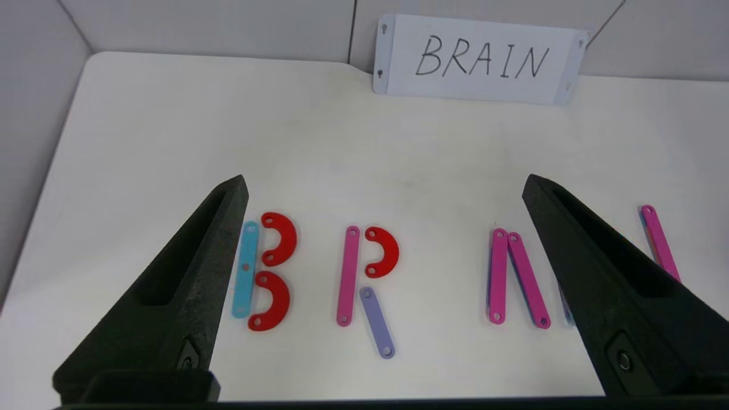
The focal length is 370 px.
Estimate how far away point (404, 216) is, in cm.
51.2
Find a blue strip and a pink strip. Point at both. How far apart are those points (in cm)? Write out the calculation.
Blue strip: at (249, 274), depth ≈ 43.9 cm
Pink strip: at (345, 308), depth ≈ 44.1 cm
Gap in the image plane ≈ 12.2 cm
Depth gap = 44.1 − 43.9 = 0.2 cm
Total distance = √(gap in the image plane² + depth gap²) = √(12.2² + 0.2²) = 12.2 cm
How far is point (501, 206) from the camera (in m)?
0.536
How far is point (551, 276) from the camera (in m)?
0.497
